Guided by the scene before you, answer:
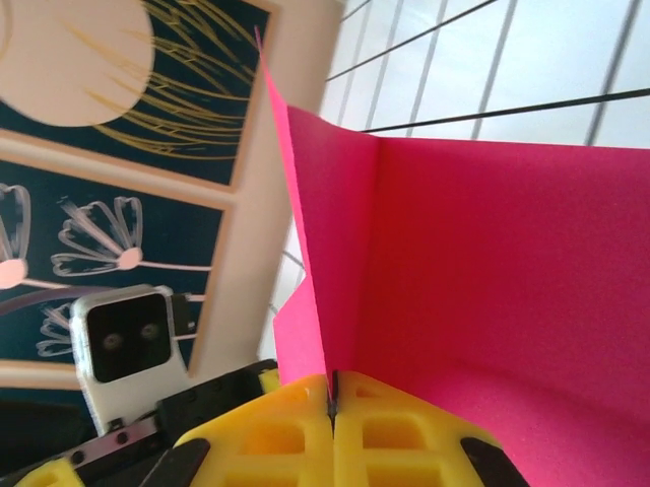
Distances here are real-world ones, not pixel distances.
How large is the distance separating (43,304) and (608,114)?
74.4 centimetres

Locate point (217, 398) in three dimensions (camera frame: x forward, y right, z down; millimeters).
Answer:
(233, -62, 88)

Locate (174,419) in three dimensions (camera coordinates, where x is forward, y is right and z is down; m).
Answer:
(0.216, -0.082, 0.093)

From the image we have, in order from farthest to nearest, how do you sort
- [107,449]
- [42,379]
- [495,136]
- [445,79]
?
[42,379] → [445,79] → [495,136] → [107,449]

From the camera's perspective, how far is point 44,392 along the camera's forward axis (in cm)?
64.5

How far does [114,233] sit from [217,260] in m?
0.171

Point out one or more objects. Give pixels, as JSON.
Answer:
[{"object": "paper", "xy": [488, 273]}]

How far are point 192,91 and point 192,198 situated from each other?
175 mm

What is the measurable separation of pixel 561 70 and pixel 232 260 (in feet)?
1.886

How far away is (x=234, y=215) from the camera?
706 millimetres

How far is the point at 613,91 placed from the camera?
224 mm

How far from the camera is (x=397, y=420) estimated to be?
0.070 metres

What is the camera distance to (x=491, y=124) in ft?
1.009

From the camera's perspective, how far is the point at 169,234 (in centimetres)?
67.6

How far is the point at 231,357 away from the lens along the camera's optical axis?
743mm

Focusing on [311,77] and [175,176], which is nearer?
[175,176]

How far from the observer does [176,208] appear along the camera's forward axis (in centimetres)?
67.5

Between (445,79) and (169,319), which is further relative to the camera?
(445,79)
